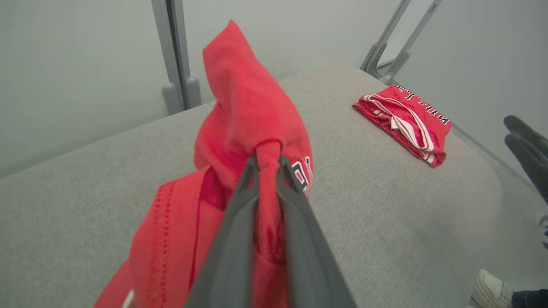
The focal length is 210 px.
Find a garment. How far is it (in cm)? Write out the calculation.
Position in the image: (394, 108)
Opposite edges: (376, 94), (443, 146)
Size in the image = √((443 − 376)² + (146 − 94)²) = 85 px
Real size ≈ 16.7 cm
Depth = focal length × real size ÷ size in the image = 210 × 16.7 ÷ 85 = 41.3 cm
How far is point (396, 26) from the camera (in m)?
1.013
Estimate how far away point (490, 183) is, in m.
0.401
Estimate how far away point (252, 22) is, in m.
0.599
